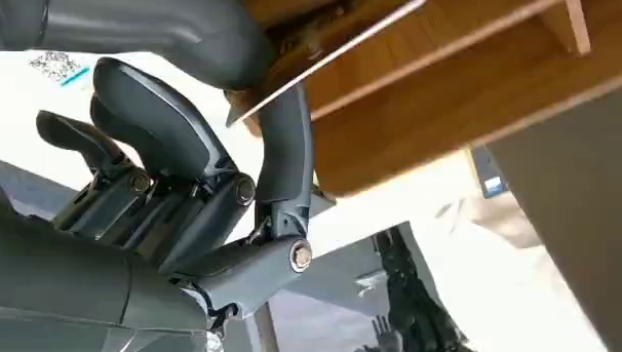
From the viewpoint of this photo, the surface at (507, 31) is 15.8 cm away.
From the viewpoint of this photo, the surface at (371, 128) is 16.5 cm away.
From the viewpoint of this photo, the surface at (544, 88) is 14.7 cm away.
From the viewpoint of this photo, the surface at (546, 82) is 14.8 cm away.
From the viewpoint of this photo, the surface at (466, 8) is 13.7 cm away.
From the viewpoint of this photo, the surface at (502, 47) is 15.7 cm away.
